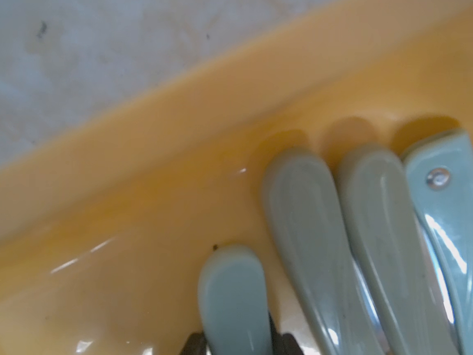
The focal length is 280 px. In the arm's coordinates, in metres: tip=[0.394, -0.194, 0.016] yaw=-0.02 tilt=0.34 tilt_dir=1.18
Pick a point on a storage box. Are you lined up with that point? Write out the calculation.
Storage box: at (127, 180)
Spot straight below the gripper: (230, 337)
Error right in the image ≈ -0.032 m
Error up in the image ≈ 0.052 m
Image right, in the arm's axes = (cos(yaw), sin(yaw)) = (cos(-0.02), sin(-0.02)) = (1.000, -0.020)
Image up, in the arm's axes = (-sin(yaw), cos(yaw)) = (0.020, 1.000)
Move = error right × image right + error up × image up = -0.032 × (1.000, -0.020) + 0.052 × (0.020, 1.000) = (-0.031, 0.053) m
Target = tip + move = (0.394, -0.194) + (-0.031, 0.053) = (0.363, -0.141) m
Length of the move = √((-0.031)² + 0.053²) = 0.061 m
Lined up (within 0.02 m)? 0.061 ≥ 0.02, so no
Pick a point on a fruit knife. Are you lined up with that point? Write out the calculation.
Fruit knife: at (231, 291)
Spot straight below the gripper: (230, 337)
Error right in the image ≈ -0.001 m
Error up in the image ≈ 0.022 m
Image right, in the arm's axes = (cos(yaw), sin(yaw)) = (cos(-0.02), sin(-0.02)) = (1.000, -0.020)
Image up, in the arm's axes = (-sin(yaw), cos(yaw)) = (0.020, 1.000)
Move = error right × image right + error up × image up = -0.001 × (1.000, -0.020) + 0.022 × (0.020, 1.000) = (-0.001, 0.022) m
Target = tip + move = (0.394, -0.194) + (-0.001, 0.022) = (0.393, -0.172) m
Length of the move = √((-0.001)² + 0.022²) = 0.022 m
Lined up (within 0.02 m)? 0.022 ≥ 0.02, so no
